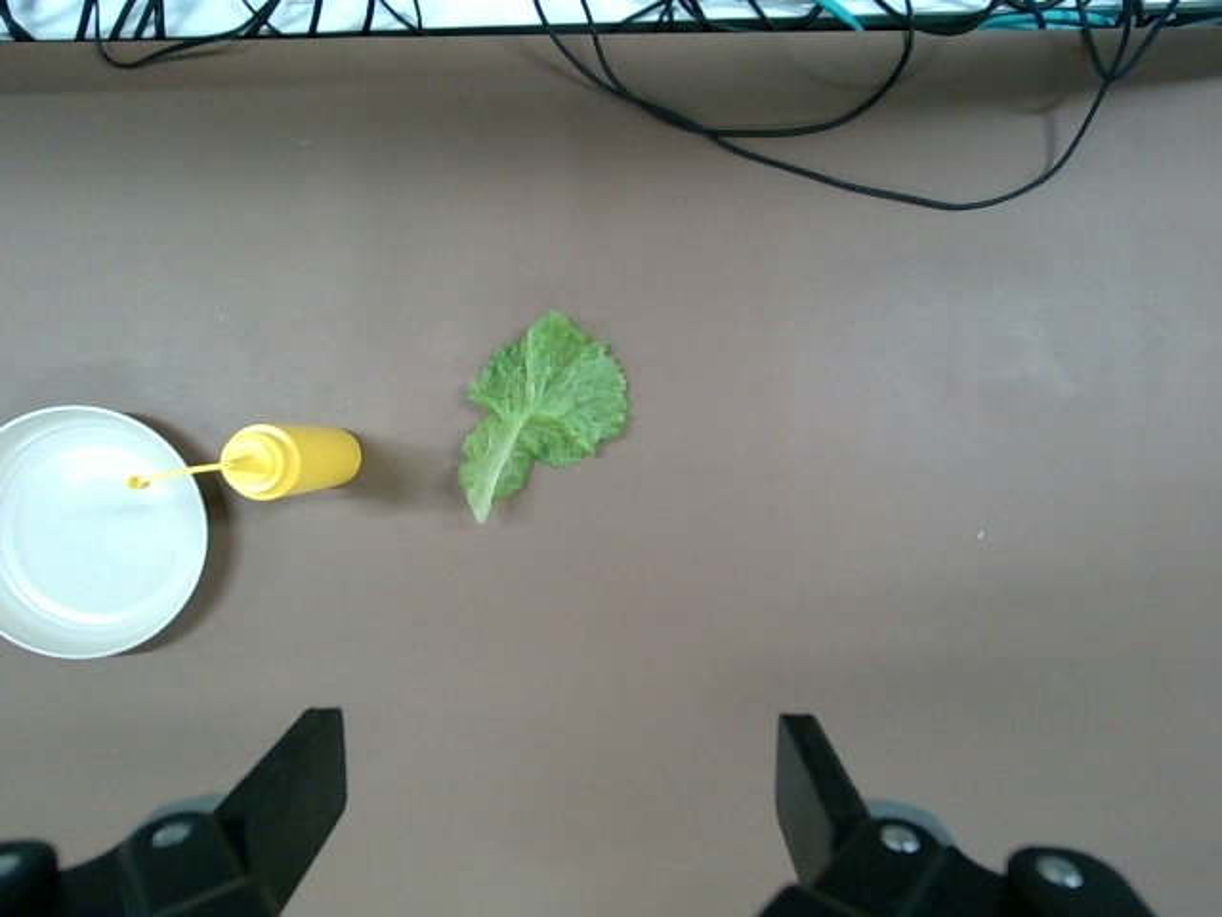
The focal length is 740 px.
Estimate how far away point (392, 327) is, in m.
0.602
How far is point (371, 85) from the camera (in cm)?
59.6
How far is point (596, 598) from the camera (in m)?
0.611
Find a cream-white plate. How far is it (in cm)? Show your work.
Position in the image: (86, 533)
Edge pixels: (104, 409), (104, 656)
Span in the image = 656 - 409 = 247 px
True span ≈ 19.4 cm
Distance = focal length * true span / span in the image = 740 * 19.4 / 247 = 58.1 cm
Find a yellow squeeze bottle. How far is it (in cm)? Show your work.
Position in the image: (296, 461)
Edge pixels: (244, 428), (244, 495)
Span in the image = 495 - 428 = 67 px
True span ≈ 4.2 cm
Distance = focal length * true span / span in the image = 740 * 4.2 / 67 = 46.4 cm
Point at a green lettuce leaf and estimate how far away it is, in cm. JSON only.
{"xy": [545, 409], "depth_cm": 58.5}
